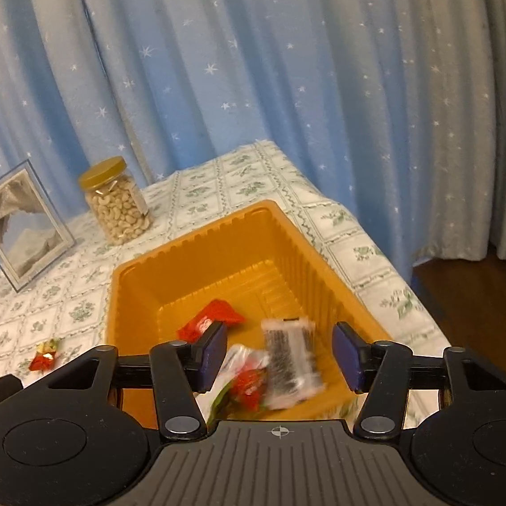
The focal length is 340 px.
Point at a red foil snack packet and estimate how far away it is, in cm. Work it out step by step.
Position in the image: (217, 309)
Endpoints: (176, 332), (233, 309)
Apparent size = √((233 − 176)² + (332 − 309)²) = 61 px
Physical size ≈ 6.3 cm
Distance = focal length × physical size / apparent size = 340 × 6.3 / 61 = 35.1 cm
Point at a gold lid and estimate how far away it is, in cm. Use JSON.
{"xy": [103, 172], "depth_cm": 50.4}
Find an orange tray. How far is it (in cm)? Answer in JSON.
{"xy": [249, 259], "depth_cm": 40.5}
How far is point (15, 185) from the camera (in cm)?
51.5
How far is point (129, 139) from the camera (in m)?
0.753
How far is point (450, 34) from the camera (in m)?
0.792
